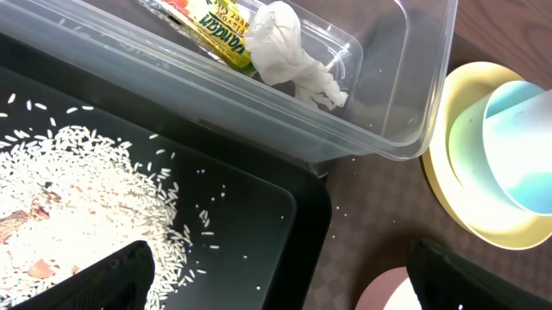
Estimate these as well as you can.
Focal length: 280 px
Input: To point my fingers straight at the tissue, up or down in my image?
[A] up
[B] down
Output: [A] up
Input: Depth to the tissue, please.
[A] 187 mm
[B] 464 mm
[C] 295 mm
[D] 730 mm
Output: [A] 187 mm
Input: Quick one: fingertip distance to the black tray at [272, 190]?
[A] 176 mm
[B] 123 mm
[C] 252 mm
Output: [B] 123 mm
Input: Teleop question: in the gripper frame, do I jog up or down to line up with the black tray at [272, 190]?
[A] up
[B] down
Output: [B] down
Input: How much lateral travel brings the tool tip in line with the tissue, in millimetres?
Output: right 4 mm
